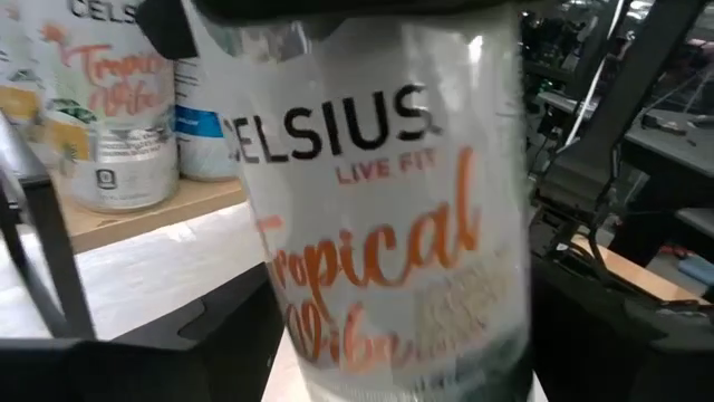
To center the canned beverage seen at 385,212 on the tool axis, the gripper moves one centimetre left and three centimetres up.
